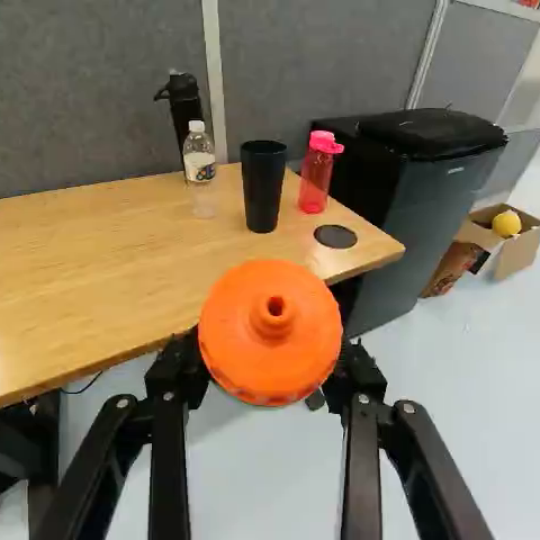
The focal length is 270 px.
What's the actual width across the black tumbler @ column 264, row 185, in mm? 73 mm
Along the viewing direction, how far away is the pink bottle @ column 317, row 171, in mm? 575 mm
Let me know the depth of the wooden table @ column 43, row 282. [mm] 455 mm
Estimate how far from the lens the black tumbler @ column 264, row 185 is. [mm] 498 mm
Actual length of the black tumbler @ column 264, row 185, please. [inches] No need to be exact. 7 in
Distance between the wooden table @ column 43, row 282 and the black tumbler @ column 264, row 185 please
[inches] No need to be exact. 17 in
